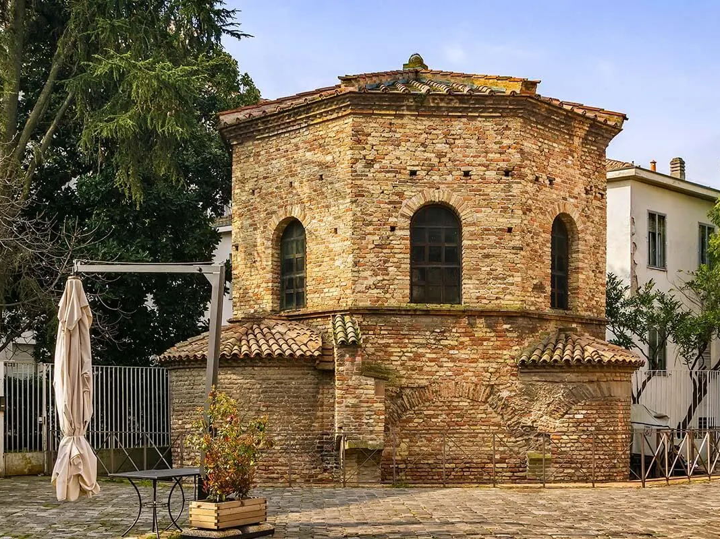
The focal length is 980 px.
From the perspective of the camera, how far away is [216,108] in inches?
973

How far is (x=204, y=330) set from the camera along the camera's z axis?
81.4 feet

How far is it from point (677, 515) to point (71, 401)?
7.98 meters

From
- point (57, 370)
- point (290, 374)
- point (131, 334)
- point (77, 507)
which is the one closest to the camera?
point (57, 370)

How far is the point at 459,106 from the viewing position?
17.8 metres

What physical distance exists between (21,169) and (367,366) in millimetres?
8818

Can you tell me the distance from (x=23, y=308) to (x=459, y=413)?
9.86 meters

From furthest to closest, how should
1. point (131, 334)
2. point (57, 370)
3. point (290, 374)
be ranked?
1. point (131, 334)
2. point (290, 374)
3. point (57, 370)

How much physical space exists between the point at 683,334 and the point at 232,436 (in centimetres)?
1627

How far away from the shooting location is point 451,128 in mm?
17906

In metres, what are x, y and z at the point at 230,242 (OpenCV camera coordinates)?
(-4.74, -1.00, 35.72)

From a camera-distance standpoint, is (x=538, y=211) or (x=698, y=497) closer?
(x=698, y=497)

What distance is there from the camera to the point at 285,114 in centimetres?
1894

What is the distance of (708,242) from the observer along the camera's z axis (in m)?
26.9

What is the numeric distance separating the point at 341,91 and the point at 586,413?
7.31 meters

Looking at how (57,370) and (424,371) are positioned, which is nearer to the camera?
(57,370)

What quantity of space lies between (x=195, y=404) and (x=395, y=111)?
260 inches

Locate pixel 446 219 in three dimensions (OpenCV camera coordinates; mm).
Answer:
(1603, -920, 18109)

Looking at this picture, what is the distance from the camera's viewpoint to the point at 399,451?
1736 cm

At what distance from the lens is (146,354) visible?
23549 mm

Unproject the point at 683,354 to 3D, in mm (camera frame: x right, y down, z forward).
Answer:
(8307, 2194, 25075)

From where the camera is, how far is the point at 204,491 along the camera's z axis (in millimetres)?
11141

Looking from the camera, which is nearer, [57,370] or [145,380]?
[57,370]
